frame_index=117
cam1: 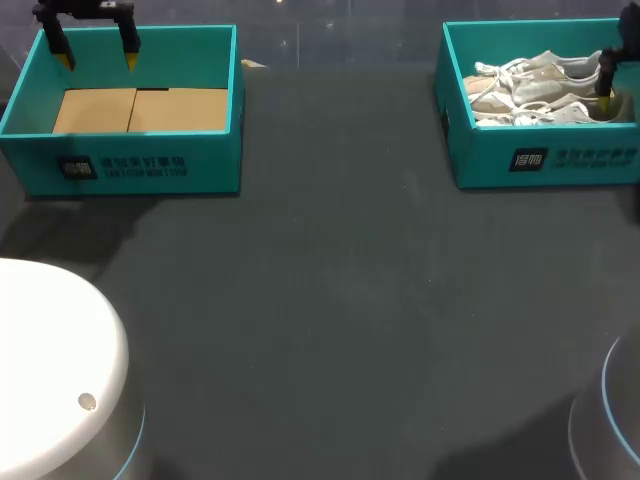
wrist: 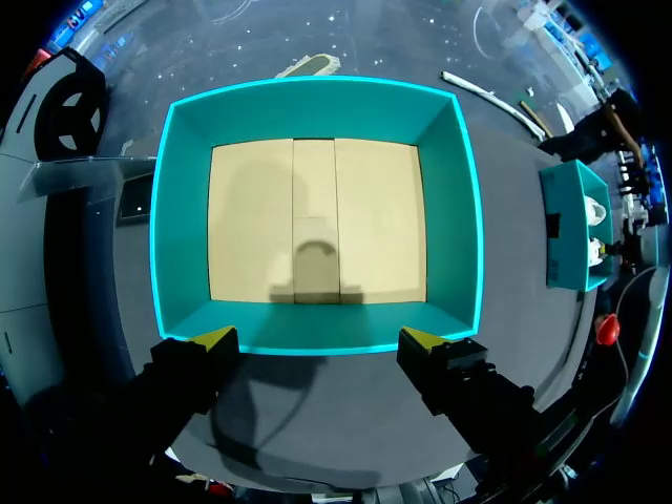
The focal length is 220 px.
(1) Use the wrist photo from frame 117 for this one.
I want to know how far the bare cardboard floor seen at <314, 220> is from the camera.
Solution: 0.330 m
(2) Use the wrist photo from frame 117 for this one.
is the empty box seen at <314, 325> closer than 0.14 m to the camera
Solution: No
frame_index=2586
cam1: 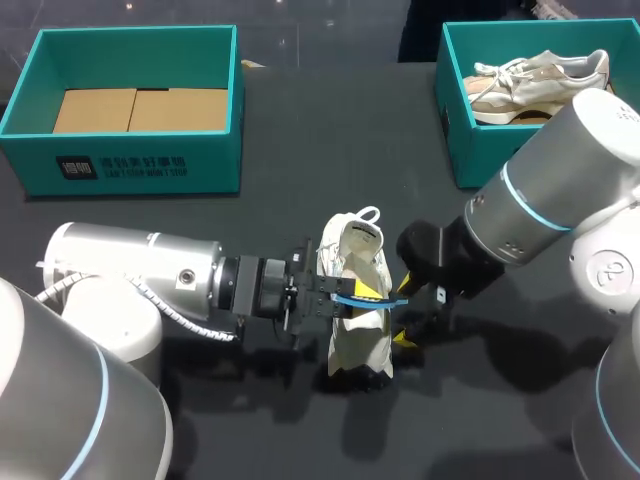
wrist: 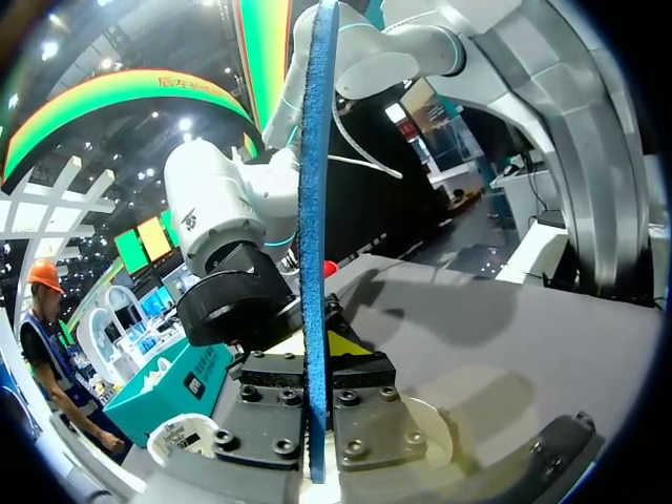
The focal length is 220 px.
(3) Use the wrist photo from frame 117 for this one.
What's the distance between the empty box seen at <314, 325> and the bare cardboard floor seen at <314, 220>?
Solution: 0.154 m
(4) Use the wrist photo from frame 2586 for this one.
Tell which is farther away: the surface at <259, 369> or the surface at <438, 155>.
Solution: The surface at <438, 155>
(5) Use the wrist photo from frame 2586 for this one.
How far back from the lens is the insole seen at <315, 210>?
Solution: 0.069 m
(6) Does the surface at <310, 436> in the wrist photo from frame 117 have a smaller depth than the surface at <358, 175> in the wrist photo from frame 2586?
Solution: Yes
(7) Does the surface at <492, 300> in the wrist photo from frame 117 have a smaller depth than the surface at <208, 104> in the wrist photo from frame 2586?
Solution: Yes
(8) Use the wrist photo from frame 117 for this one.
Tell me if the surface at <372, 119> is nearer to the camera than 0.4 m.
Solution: Yes
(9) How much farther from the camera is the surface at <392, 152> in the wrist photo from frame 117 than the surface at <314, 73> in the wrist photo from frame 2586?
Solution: 0.272 m
